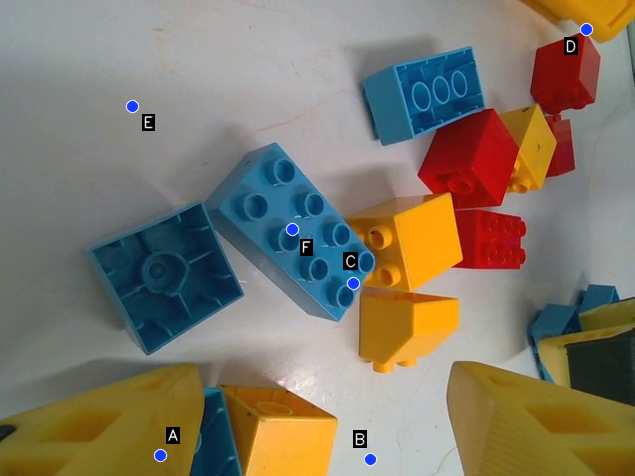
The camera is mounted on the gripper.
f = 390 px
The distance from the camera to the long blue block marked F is 5.1in.
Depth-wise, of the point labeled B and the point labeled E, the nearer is the point labeled E.
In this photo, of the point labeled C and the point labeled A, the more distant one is the point labeled C.
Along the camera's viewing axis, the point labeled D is 11.2in out.
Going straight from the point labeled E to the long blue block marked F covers 2.5in.
